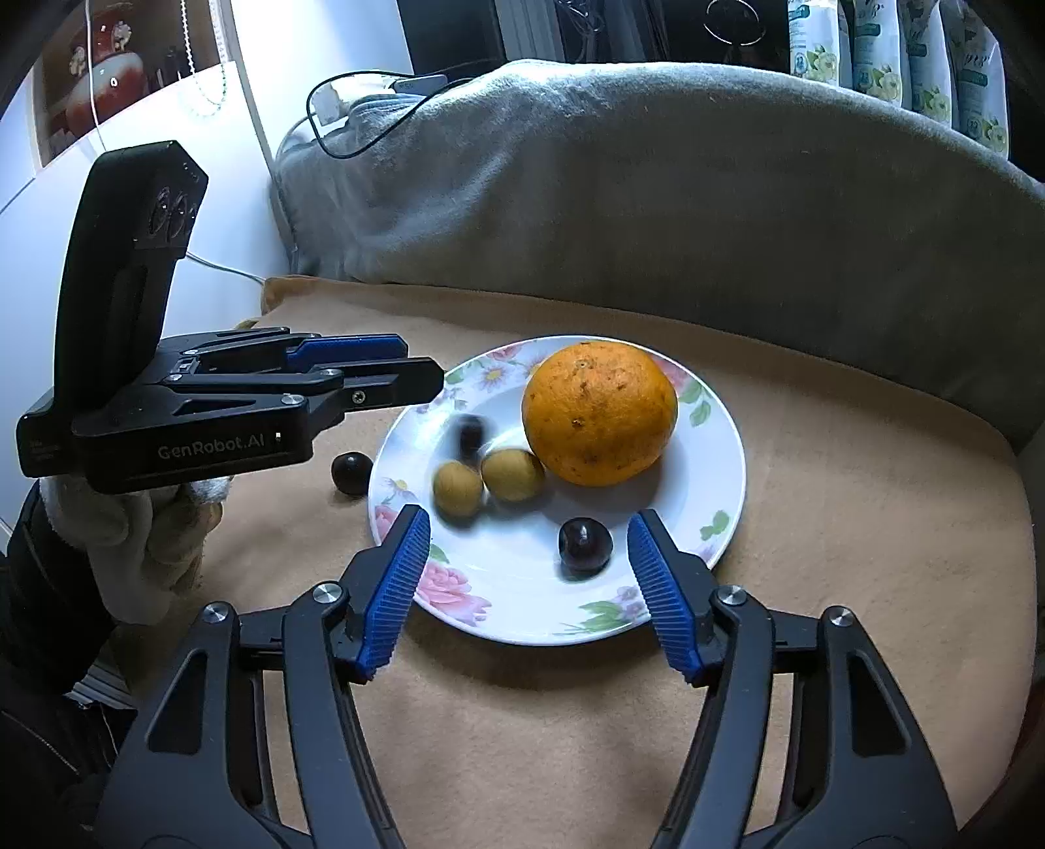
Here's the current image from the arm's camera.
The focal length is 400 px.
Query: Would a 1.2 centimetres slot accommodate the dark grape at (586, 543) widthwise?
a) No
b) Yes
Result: a
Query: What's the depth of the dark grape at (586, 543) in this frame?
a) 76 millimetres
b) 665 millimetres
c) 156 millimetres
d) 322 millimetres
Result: c
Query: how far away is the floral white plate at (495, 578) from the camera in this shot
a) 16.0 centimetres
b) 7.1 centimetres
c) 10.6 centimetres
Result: a
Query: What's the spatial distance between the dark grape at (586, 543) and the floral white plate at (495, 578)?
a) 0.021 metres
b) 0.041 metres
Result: b
